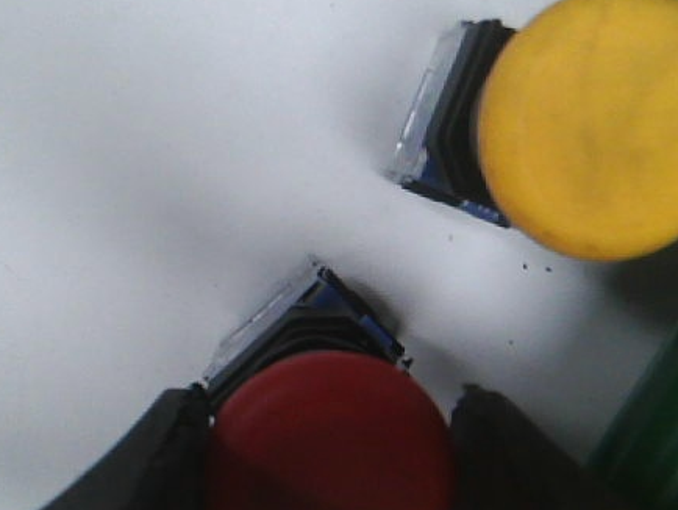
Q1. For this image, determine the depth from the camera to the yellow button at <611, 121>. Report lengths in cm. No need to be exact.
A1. It's about 11 centimetres away.

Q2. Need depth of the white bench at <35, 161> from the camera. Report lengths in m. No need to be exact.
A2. Around 0.17 metres.

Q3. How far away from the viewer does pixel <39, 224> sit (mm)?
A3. Depth: 173 millimetres.

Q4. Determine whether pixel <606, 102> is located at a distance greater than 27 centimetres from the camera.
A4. nope

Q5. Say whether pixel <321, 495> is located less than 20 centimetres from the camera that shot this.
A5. yep

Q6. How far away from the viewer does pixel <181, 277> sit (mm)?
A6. Roughly 178 millimetres.

